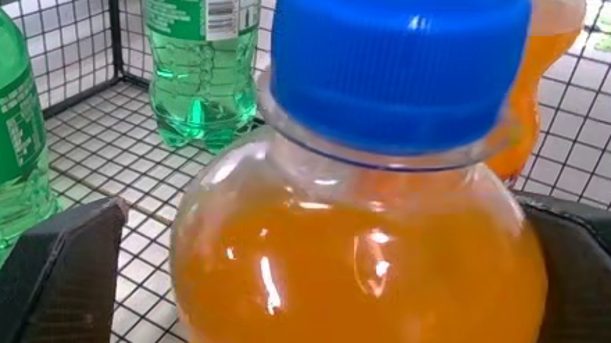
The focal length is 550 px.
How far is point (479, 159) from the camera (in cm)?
6.4
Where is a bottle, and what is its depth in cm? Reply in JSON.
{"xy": [383, 213], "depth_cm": 6.8}
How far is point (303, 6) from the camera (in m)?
0.058
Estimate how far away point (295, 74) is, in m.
0.061
